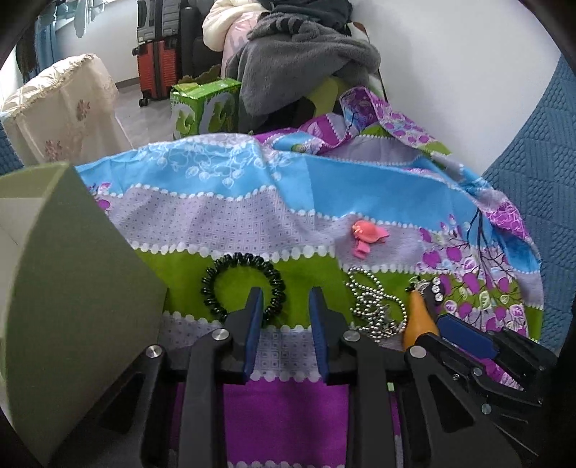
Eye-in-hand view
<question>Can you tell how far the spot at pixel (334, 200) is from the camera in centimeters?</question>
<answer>around 19.6 centimeters</answer>
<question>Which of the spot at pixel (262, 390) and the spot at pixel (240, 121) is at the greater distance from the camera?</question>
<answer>the spot at pixel (240, 121)</answer>
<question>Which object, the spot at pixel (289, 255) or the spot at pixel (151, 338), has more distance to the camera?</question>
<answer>the spot at pixel (289, 255)</answer>
